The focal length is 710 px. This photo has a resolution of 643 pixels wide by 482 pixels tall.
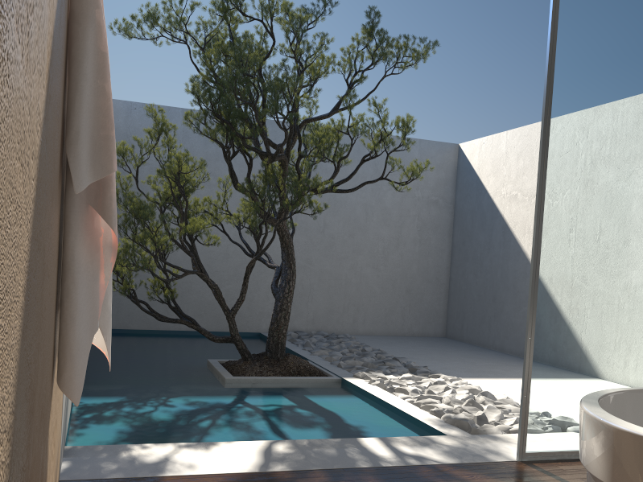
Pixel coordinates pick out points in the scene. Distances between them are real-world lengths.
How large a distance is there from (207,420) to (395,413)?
134cm

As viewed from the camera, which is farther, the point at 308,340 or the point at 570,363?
the point at 308,340

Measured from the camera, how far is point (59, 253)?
2240 millimetres

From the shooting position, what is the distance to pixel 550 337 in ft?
12.3

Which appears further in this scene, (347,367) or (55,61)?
(347,367)

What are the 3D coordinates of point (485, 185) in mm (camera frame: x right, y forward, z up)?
(2153, 9313, 726)

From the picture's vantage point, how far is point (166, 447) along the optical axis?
3.62m

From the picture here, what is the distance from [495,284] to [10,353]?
8292 millimetres

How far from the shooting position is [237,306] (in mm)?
6154

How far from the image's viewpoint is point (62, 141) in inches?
84.7

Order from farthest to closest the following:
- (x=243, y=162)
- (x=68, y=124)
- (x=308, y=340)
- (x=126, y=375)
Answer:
(x=243, y=162) > (x=308, y=340) > (x=126, y=375) > (x=68, y=124)

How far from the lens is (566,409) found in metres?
3.79

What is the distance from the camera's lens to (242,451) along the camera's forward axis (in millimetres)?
3611

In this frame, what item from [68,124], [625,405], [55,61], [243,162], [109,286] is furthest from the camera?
[243,162]

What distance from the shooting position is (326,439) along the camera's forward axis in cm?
395

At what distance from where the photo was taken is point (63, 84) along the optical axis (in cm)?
211

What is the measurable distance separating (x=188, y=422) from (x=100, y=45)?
276 centimetres

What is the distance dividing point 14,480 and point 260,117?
456 centimetres

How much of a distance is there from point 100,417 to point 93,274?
239 centimetres

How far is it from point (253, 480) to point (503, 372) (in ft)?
14.3

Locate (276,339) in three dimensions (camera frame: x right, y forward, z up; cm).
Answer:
(-40, 624, -86)

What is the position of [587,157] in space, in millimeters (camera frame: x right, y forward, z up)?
(1437, 3827, 453)

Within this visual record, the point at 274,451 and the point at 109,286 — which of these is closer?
the point at 109,286
